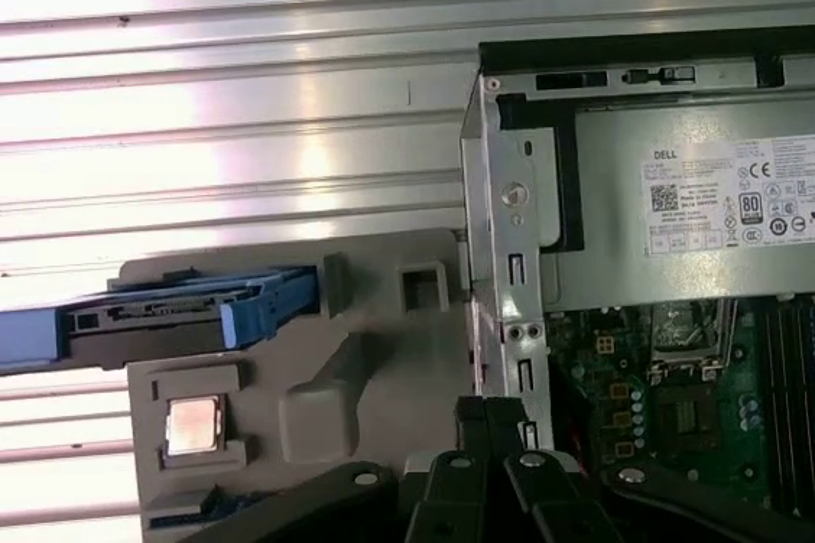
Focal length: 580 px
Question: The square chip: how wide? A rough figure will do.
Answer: 34 mm.

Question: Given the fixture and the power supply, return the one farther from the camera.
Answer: The fixture.

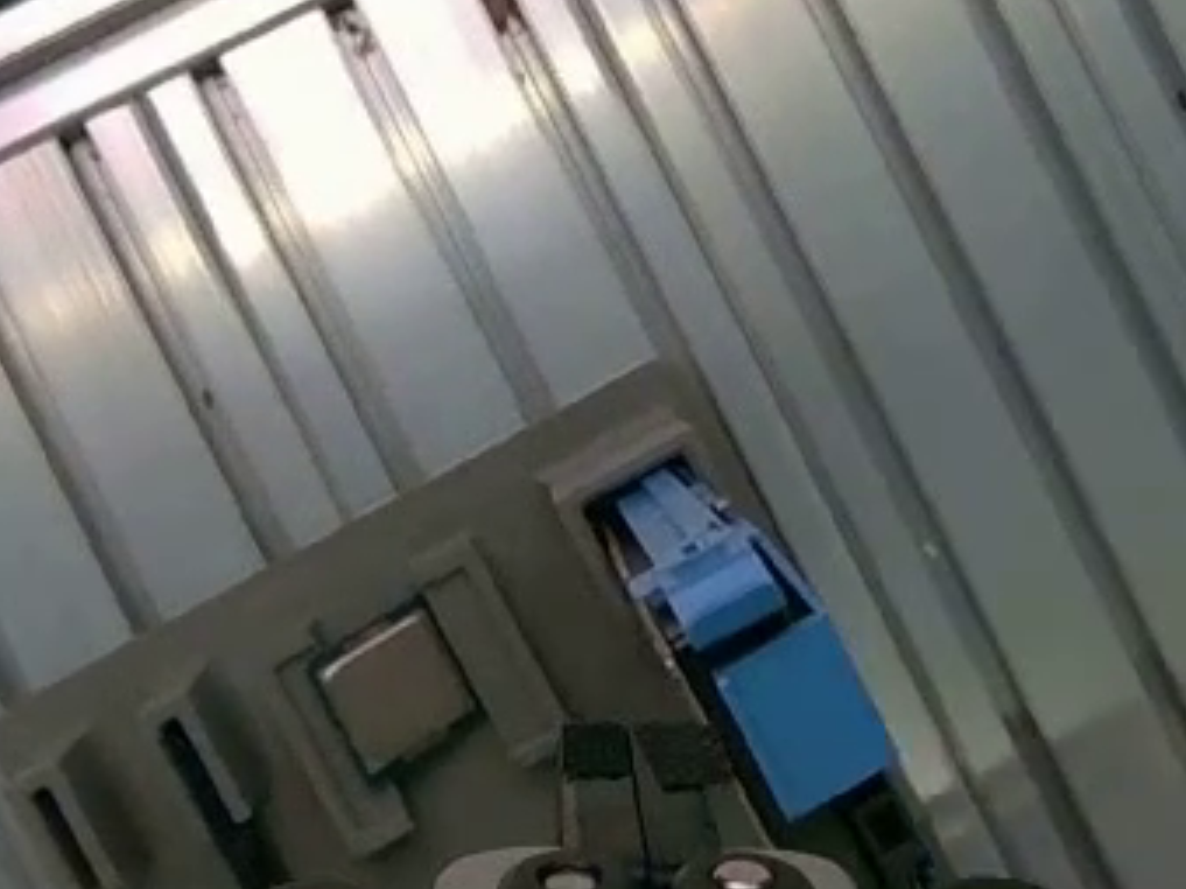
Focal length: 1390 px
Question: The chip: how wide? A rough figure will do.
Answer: 33 mm.

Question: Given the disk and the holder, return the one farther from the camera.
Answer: The holder.

